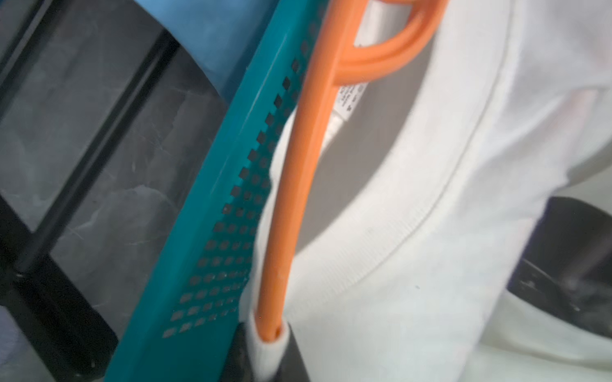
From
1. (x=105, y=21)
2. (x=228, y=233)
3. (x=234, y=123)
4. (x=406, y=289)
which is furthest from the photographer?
(x=105, y=21)

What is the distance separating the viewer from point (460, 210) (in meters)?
0.121

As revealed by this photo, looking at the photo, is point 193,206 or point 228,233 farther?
point 228,233

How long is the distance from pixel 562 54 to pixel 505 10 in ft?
0.108

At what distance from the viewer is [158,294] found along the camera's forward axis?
0.131 meters

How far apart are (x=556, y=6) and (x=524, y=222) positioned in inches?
3.19

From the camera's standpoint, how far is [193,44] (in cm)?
15.6

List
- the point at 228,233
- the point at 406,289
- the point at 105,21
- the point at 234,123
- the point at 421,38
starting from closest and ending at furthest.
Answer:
the point at 421,38 < the point at 406,289 < the point at 234,123 < the point at 228,233 < the point at 105,21

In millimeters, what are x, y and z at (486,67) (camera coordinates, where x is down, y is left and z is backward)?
(-42, -63, -107)

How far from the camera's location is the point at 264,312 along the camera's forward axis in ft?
0.221

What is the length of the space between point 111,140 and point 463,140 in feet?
0.888

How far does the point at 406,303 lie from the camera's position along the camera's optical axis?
0.366ft

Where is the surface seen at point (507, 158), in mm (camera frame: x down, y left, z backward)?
(-12, -80, -123)

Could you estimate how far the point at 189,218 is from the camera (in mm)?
134

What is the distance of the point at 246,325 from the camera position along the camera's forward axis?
0.073m

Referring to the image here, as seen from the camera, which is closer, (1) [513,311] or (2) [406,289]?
(2) [406,289]

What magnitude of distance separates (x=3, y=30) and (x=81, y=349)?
380 millimetres

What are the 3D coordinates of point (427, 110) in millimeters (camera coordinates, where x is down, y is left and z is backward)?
(-26, -42, -102)

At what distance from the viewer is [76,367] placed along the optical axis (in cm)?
20.6

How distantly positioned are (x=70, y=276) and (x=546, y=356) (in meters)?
0.361

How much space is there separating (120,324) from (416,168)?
28.2cm

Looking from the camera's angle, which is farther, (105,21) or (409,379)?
(105,21)

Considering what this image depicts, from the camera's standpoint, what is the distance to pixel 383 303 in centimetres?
10.8
